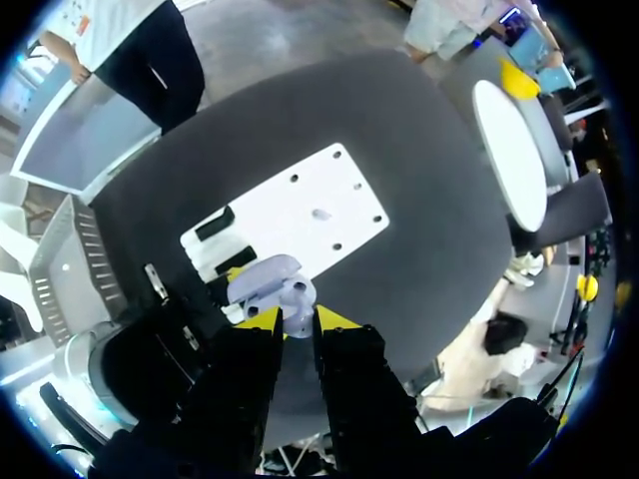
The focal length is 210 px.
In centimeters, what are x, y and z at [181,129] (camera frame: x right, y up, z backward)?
(-22.3, 18.4, -29.3)

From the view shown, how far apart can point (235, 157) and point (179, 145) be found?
0.111m

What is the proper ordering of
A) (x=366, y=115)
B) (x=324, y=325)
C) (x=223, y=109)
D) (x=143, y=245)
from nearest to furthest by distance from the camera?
1. (x=324, y=325)
2. (x=143, y=245)
3. (x=223, y=109)
4. (x=366, y=115)

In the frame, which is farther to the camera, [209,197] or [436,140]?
[436,140]

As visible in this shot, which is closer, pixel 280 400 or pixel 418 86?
pixel 280 400

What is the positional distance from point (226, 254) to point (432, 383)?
120.4 centimetres

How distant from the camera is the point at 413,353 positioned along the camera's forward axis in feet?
1.075

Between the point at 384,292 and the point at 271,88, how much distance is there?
41.3 cm

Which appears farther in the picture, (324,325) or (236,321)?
(236,321)

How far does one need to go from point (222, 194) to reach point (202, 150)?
0.088 meters

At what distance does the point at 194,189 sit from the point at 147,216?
9.9 centimetres

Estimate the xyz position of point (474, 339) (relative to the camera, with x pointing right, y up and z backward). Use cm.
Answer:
(131.4, -83.9, -110.4)

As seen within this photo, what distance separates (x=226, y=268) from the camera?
273 millimetres

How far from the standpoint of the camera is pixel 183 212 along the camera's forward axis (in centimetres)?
28.8

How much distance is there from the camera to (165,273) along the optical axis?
0.912 feet

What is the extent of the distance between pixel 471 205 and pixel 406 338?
0.315m

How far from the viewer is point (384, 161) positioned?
0.336m

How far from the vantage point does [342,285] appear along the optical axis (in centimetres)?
31.5

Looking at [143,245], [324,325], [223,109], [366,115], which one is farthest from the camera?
[366,115]

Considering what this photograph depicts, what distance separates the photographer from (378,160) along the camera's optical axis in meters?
0.334

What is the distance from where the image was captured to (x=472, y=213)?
0.358 m

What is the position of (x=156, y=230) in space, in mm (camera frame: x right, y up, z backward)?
(-244, 5, -280)

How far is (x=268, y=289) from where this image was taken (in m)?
0.111
